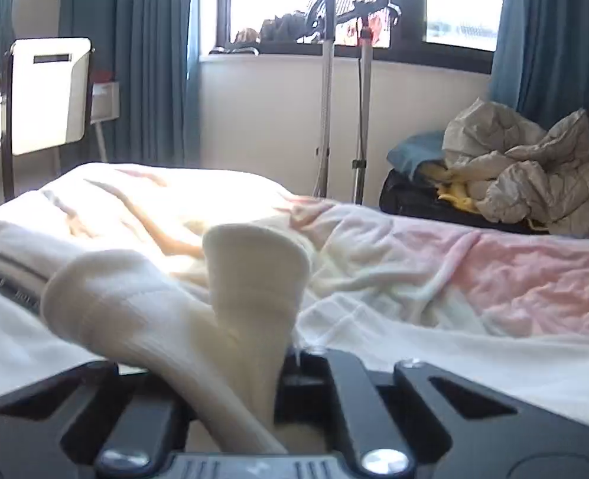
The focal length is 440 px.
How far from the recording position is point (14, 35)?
131.9 cm

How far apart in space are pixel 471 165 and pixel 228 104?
1.00 m

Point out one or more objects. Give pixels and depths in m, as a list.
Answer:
- bed (531, 284): 0.427 m

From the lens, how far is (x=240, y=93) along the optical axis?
1.68 m

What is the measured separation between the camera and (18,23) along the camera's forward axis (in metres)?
1.40

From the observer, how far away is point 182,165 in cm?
173.1

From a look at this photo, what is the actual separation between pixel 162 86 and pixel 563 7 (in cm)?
158.3

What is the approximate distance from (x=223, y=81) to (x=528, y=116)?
118.0 centimetres

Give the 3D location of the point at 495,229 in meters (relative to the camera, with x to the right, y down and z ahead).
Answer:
(0.525, -0.024, 1.068)

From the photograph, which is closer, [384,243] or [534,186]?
[384,243]

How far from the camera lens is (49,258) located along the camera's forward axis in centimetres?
29.4

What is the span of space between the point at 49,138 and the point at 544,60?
5.522 feet

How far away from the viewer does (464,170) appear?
118.4 cm

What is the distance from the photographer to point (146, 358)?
0.261 ft

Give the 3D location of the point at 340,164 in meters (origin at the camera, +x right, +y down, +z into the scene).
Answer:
(0.174, -0.280, 1.632)

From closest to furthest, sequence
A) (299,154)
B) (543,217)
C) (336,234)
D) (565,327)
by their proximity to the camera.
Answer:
1. (565,327)
2. (336,234)
3. (543,217)
4. (299,154)

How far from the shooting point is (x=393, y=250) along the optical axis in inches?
17.13

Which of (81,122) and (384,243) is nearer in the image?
(384,243)
